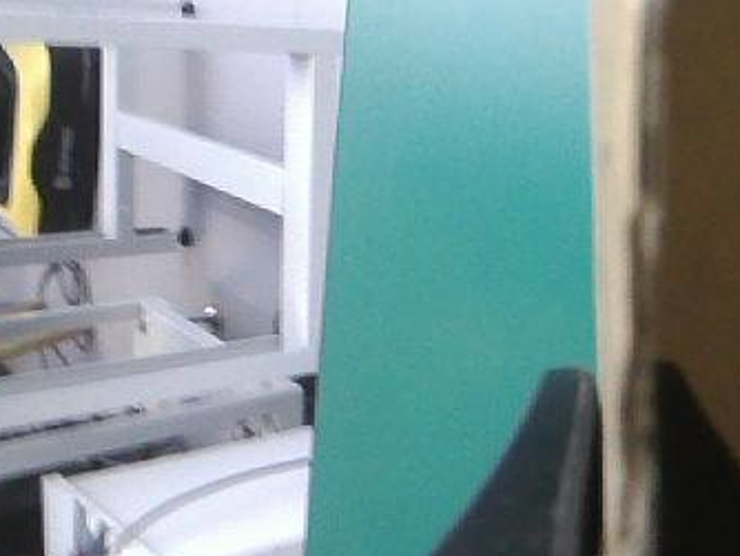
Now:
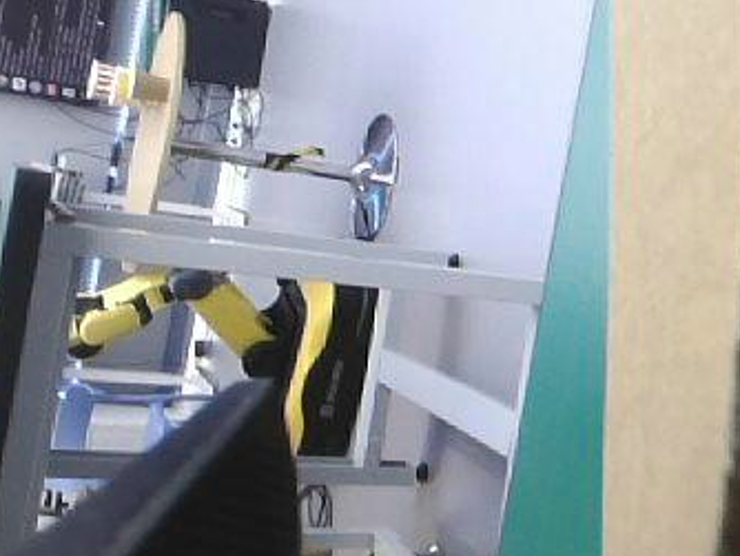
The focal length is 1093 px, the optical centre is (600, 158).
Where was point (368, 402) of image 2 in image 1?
[109, 169]
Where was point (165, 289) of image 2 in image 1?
out of view
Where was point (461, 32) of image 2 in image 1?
out of view
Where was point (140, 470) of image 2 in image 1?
on the gripper
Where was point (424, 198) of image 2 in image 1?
out of view
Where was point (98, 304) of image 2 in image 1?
out of view
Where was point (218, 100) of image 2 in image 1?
out of view
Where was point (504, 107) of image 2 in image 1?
out of view
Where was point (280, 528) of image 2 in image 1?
on the gripper
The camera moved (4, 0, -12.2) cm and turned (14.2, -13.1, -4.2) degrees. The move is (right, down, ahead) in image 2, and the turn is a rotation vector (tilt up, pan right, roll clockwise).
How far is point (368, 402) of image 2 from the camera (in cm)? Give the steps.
Same point in image 1: (109, 169)
Lens distortion: small
Without the rotation = (109, 169) rotated by (-14.2, 13.1, 4.2) degrees = (368, 410)
Parallax in y = 410 - 402 = 8 px, too small to triangulate
Estimated depth ≈ 353.5 cm
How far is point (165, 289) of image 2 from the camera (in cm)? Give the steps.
Same point in image 1: out of view, so can't triangulate
Estimated depth ≈ 352.2 cm
